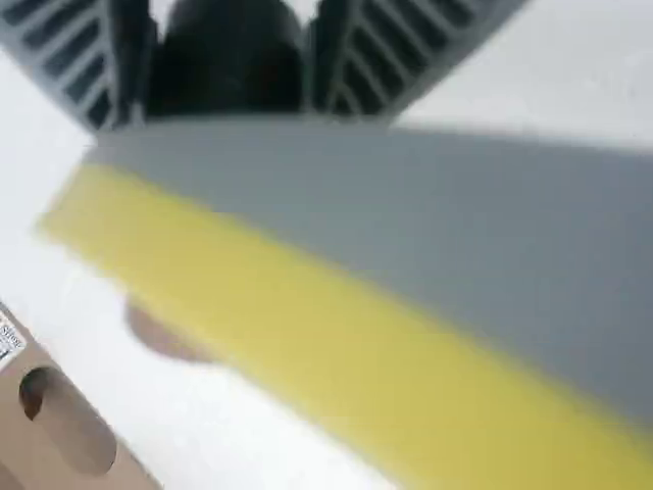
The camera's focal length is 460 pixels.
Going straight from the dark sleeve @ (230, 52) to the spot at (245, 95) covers 0.9 centimetres.
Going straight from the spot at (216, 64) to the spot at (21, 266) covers 24.1 centimetres.
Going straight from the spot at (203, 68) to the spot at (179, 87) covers 0.6 centimetres.
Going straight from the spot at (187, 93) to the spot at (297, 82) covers 2.0 centimetres.
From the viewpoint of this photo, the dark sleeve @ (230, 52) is 8.3 centimetres away.
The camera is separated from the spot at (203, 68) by 8.3 centimetres.
